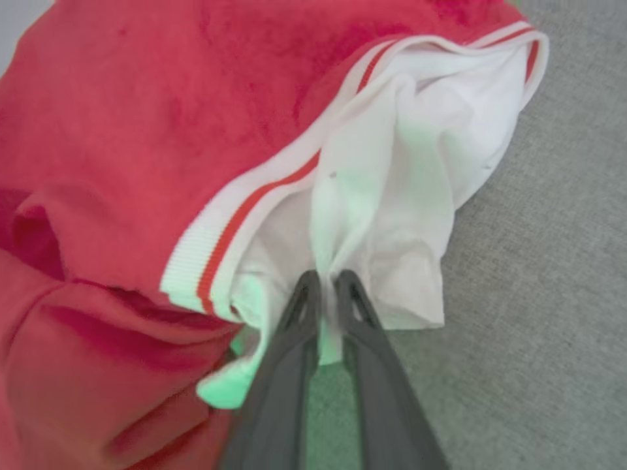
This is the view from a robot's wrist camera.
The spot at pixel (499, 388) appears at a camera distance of 107 millimetres.
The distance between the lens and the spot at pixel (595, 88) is 120 millimetres.
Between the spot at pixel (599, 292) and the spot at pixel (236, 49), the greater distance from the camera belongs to the spot at pixel (236, 49).
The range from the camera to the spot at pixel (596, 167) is 113 millimetres.
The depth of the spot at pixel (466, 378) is 110 millimetres.
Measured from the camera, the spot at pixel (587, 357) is 102 millimetres away.
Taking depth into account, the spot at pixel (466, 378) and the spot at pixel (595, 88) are 128 millimetres apart.
